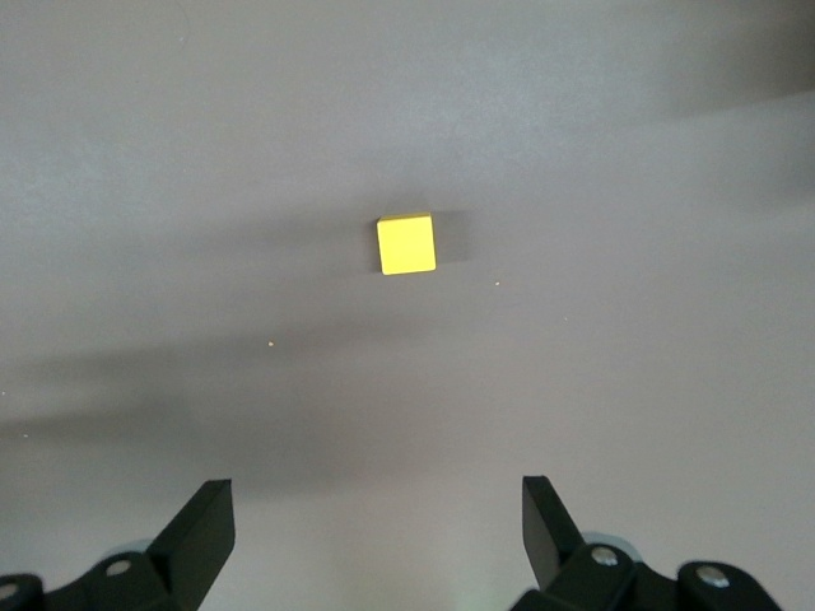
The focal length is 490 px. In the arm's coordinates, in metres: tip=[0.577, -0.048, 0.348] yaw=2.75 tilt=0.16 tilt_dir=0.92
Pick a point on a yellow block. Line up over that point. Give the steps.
Yellow block: at (405, 243)
Where the gripper would land: (410, 274)
Error right in the picture ≈ -0.002 m
Error up in the picture ≈ 0.039 m
Picture right, in the arm's axes = (cos(yaw), sin(yaw)) = (cos(2.75), sin(2.75)) = (-0.924, 0.382)
Picture up, in the arm's axes = (-sin(yaw), cos(yaw)) = (-0.382, -0.924)
Move = error right · picture right + error up · picture up = -0.002 · (-0.924, 0.382) + 0.039 · (-0.382, -0.924) = (-0.013, -0.037) m
Goal = tip + move = (0.577, -0.048) + (-0.013, -0.037) = (0.564, -0.085) m
Length of the move = √((-0.013)² + (-0.037)²) = 0.039 m
Lined up already (within 0.02 m)? 0.039 ≥ 0.02, so no
